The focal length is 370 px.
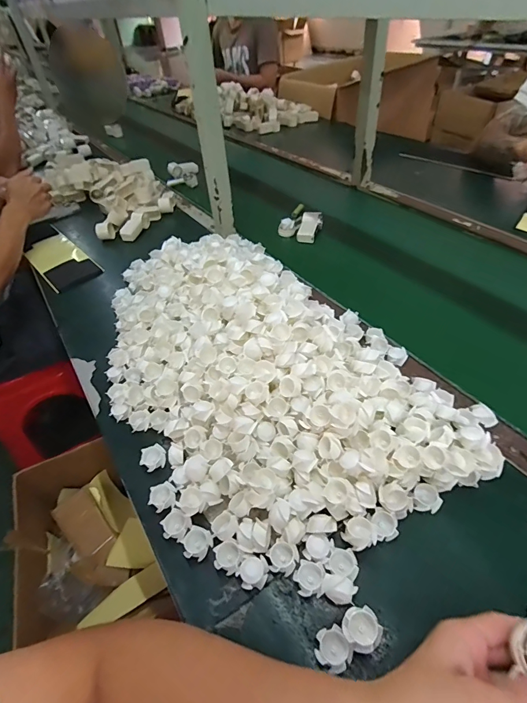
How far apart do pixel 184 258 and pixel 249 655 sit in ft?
1.932

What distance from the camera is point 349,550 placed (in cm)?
38.5

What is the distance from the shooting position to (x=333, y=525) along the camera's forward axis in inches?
15.73

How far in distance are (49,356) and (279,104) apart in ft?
4.658

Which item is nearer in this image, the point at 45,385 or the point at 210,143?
the point at 210,143

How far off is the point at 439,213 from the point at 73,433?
130.2 cm

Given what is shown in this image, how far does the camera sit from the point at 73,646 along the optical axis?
0.315 meters

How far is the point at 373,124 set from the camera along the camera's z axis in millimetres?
950

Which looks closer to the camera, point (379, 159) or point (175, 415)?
point (175, 415)

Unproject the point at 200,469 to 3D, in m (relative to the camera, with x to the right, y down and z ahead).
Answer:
(-0.076, 0.141, 0.445)

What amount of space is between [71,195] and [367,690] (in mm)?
1329

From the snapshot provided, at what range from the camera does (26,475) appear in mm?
882

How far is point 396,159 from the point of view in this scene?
1252 mm

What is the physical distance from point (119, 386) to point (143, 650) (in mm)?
328

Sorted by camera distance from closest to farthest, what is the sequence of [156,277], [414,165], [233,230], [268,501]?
[268,501] → [156,277] → [233,230] → [414,165]

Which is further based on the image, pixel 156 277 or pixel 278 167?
pixel 278 167

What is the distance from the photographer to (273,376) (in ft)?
1.543

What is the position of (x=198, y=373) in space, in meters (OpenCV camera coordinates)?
(-0.093, 0.031, 0.533)

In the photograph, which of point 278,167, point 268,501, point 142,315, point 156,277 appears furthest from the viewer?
point 278,167

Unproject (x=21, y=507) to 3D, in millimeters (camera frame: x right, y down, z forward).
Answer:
(-577, 371, 886)

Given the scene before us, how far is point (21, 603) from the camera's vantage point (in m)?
0.734

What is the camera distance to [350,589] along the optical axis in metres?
0.350

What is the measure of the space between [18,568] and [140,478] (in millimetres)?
492
